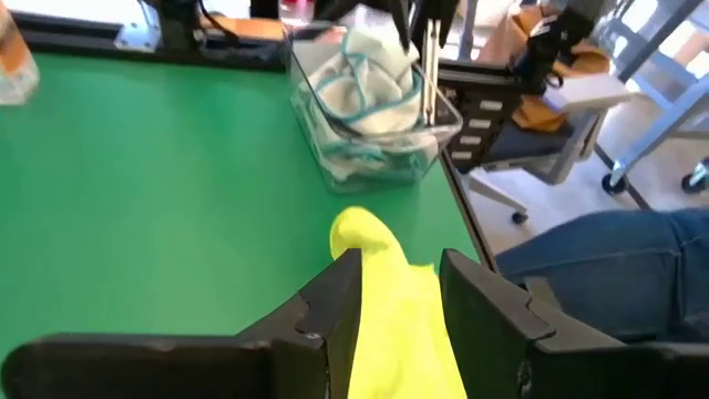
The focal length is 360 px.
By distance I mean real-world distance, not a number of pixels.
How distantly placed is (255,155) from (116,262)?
7.42 inches

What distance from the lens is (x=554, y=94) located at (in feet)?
2.64

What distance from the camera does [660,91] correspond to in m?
1.82

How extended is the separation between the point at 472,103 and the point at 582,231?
0.29m

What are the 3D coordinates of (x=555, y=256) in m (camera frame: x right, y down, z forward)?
(0.312, 0.084, 0.562)

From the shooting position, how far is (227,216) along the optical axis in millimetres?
382

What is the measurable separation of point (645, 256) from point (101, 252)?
0.70 metres

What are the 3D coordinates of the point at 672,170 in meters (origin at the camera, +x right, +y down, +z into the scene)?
(1.772, -0.186, 1.995)

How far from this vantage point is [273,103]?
51.6 cm

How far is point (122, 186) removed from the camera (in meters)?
0.38

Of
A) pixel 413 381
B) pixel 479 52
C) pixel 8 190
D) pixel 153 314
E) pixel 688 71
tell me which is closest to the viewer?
pixel 413 381

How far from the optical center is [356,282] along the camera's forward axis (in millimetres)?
87

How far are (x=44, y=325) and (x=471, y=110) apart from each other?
67.0 cm

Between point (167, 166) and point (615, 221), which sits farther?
point (615, 221)

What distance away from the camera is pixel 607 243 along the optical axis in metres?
0.55

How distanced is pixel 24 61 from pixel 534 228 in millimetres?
1665

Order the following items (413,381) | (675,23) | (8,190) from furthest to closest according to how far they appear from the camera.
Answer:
1. (675,23)
2. (8,190)
3. (413,381)

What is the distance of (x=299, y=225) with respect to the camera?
0.39m

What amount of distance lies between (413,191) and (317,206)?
12.8cm

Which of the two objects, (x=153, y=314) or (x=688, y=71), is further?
(x=688, y=71)

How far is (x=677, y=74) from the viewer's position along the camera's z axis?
174.9 centimetres

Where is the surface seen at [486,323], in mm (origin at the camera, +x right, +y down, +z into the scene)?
(25, 24, 70)

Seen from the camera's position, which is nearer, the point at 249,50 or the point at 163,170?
the point at 163,170
